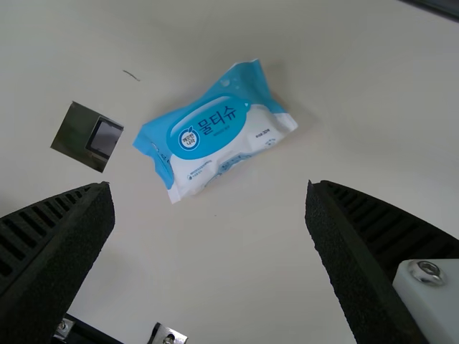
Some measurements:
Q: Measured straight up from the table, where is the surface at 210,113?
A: 58 mm
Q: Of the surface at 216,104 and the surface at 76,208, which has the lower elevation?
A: the surface at 216,104
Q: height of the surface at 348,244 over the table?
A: 233 mm
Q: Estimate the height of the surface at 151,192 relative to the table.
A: 0 mm
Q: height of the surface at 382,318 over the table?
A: 250 mm
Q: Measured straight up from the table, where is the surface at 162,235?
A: 0 mm
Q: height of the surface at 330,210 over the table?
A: 217 mm
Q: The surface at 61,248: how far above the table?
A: 239 mm
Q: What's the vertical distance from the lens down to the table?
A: 312 mm
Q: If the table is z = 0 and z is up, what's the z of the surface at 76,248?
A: 231 mm
